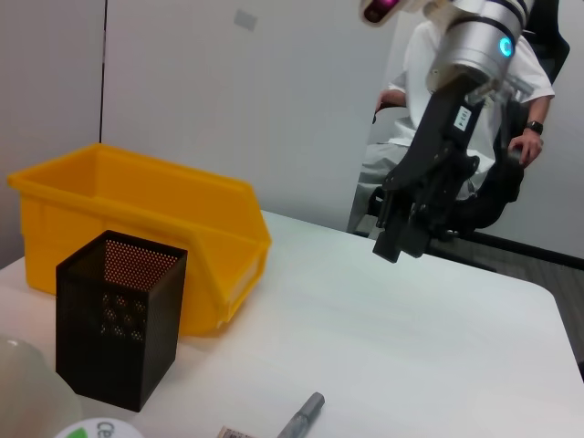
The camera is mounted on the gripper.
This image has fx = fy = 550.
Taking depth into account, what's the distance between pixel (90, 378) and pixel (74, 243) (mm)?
137 mm.
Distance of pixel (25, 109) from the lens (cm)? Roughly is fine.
65 cm.
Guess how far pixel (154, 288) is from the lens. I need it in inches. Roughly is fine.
15 in.
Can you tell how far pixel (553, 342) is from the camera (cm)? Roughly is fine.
63 cm.
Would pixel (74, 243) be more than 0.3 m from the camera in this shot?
Yes.
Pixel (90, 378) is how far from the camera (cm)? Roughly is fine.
42 cm.
